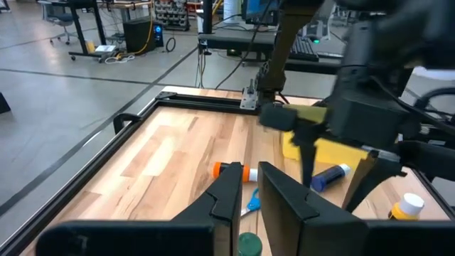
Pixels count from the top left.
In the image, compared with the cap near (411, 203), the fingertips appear higher.
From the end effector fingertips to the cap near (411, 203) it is 0.356 m.
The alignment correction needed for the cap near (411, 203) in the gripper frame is 0.258 m to the right and 0.161 m down.
